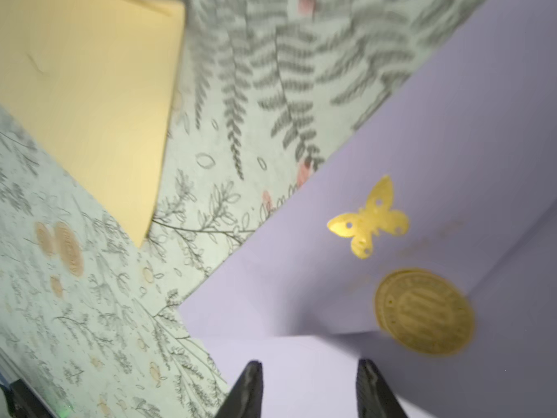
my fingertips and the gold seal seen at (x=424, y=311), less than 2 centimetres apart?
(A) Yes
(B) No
(B)
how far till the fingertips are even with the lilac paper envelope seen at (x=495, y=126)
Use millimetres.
5 millimetres
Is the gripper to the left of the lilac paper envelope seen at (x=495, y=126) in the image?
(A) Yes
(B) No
(A)
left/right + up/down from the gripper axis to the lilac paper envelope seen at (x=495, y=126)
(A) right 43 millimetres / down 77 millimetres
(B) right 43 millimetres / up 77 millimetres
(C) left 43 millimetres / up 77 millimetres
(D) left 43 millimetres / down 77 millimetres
(B)
